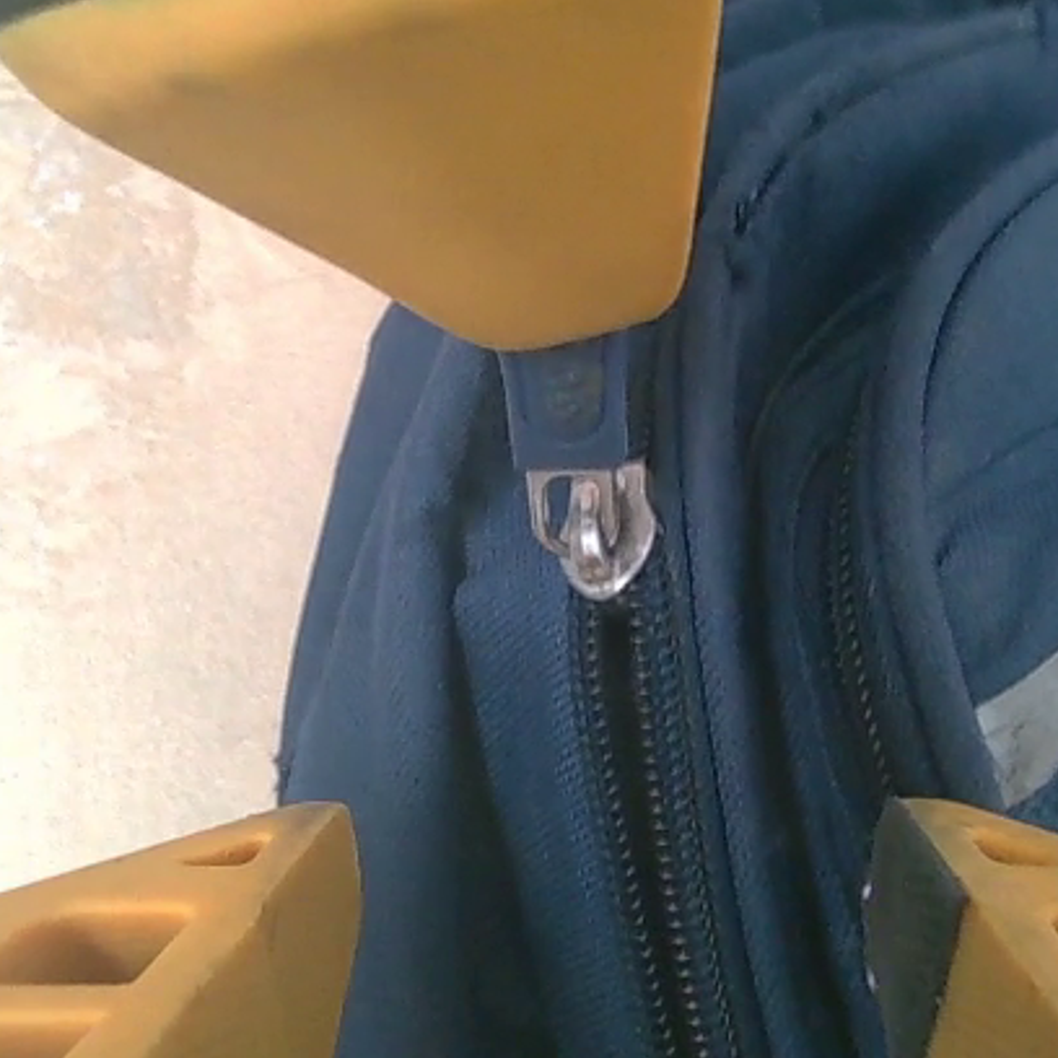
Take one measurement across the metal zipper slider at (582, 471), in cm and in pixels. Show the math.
True size: about 1.1 cm
Edges: (527, 480), (643, 462)
Size in the image = sqrt((643 - 527)^2 + (480 - 462)^2) = 117 px
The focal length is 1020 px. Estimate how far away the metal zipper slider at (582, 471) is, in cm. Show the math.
Distance from the camera = focal length * true size / size in the image = 1020 * 1.1 / 117 = 9.6 cm
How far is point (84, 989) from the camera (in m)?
0.061
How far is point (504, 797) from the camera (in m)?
0.117
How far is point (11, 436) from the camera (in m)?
0.210
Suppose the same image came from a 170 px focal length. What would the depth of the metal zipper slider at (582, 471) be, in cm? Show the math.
Distance from the camera = focal length * true size / size in the image = 170 * 1.1 / 117 = 1.6 cm
